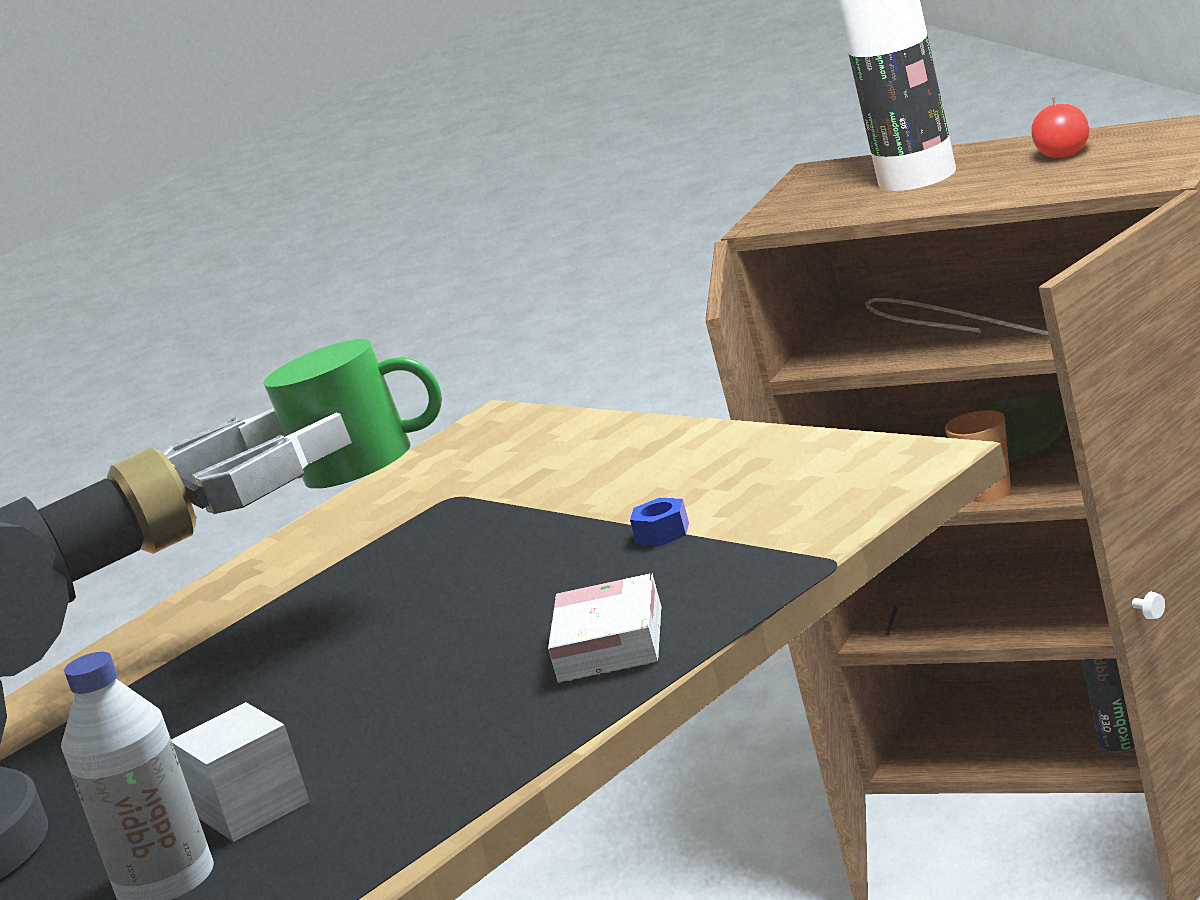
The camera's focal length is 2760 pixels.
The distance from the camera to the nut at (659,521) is 2.0 m.
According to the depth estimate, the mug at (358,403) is 2.0 m from the camera.
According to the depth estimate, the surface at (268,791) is 1.8 m from the camera.
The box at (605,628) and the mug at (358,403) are 0.3 m apart.
